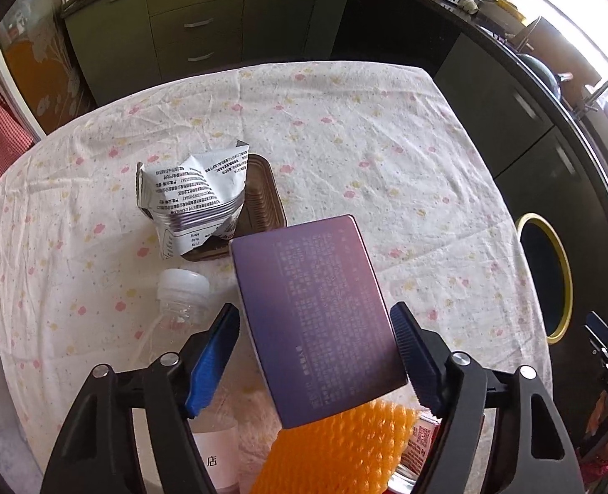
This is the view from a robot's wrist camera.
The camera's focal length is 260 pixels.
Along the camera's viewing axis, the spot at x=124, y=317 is 14 centimeters out.
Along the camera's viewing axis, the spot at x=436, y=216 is 21 centimeters out.
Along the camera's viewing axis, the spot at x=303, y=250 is 9 centimeters out.
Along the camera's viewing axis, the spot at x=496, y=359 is 17 centimeters out.
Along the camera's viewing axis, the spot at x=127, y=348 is 14 centimeters out.
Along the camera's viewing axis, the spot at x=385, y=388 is 8 centimeters out.
